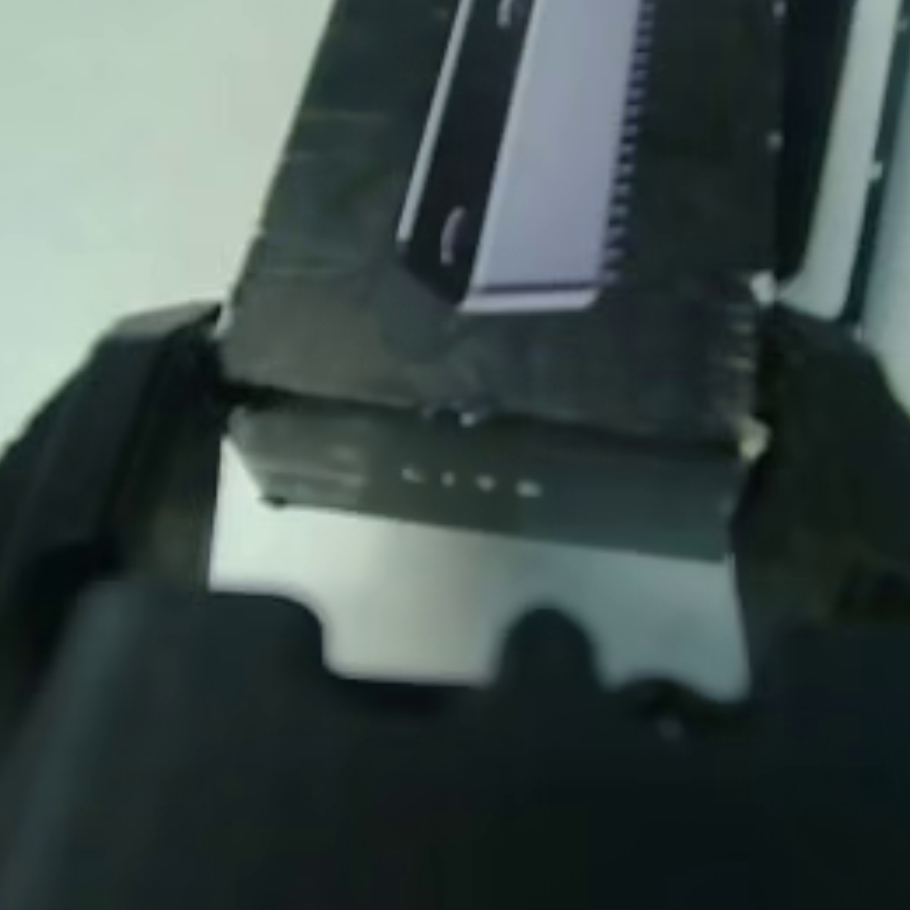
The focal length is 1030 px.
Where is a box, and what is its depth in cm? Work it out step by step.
Position in the image: (505, 281)
Edge pixels: (292, 134), (774, 167)
Size in the image = sqrt((774 - 292)**2 + (167 - 134)**2) = 483 px
Actual size ~ 5.2 cm
Depth = focal length * actual size / size in the image = 1030 * 5.2 / 483 = 11.1 cm
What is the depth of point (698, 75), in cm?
11.5
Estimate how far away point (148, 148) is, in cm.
21.5
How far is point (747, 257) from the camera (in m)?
0.103
